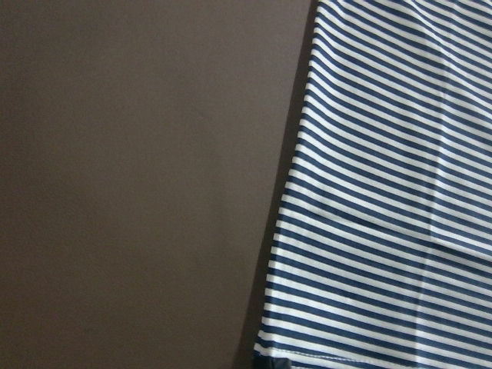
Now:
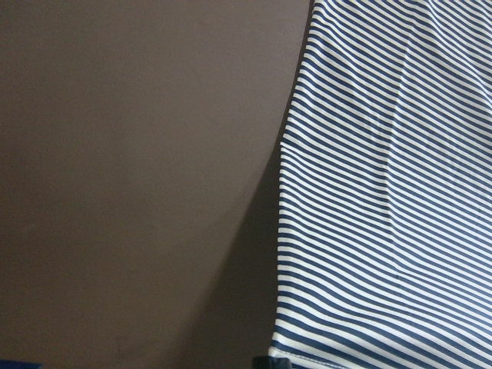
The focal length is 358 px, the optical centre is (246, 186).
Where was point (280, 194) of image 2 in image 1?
moved
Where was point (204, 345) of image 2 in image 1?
out of view
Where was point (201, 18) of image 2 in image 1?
out of view
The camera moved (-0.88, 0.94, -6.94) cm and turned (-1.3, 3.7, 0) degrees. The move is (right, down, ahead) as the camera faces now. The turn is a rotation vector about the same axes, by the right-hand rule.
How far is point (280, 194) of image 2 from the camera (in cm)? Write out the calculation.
Same point in image 1: it moved, so can't triangulate
Depth by eye ~ 25.3 cm
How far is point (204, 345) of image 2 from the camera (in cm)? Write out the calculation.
Same point in image 1: out of view, so can't triangulate
Depth by eye ~ 23.0 cm
